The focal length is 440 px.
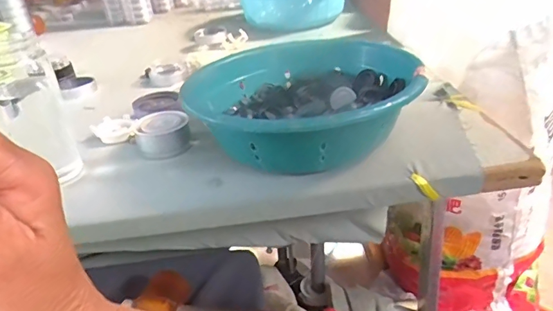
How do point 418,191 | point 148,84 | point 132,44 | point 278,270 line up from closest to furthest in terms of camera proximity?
1. point 418,191
2. point 148,84
3. point 278,270
4. point 132,44

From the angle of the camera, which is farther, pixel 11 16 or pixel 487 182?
pixel 11 16

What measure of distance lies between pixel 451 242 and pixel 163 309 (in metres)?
0.512

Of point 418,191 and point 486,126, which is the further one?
point 486,126

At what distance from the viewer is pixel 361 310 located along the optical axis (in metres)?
0.811

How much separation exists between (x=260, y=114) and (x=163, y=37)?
652 millimetres

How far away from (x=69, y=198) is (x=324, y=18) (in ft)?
2.382

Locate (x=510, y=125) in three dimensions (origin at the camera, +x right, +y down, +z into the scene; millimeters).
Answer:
(383, -49, 725)

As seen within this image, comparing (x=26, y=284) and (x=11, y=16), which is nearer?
(x=26, y=284)

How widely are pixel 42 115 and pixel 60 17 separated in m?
1.172

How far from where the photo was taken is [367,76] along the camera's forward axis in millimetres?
540

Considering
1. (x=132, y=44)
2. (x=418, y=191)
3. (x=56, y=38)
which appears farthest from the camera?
(x=56, y=38)

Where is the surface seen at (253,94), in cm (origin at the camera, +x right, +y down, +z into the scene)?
(-3.1, -8.3, 60.0)

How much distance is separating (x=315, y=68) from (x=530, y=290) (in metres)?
0.703

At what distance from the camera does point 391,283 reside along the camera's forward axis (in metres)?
0.968

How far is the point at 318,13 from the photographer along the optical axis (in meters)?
1.002

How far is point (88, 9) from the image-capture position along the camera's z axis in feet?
4.819

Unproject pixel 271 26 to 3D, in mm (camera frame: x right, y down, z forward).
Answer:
(-11, -298, 1025)

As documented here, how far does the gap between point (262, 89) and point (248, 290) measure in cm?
27.5

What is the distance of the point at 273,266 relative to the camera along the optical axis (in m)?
0.965

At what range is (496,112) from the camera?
706 mm

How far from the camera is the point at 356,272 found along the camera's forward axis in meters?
1.150

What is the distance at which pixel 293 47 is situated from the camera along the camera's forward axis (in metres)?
0.598
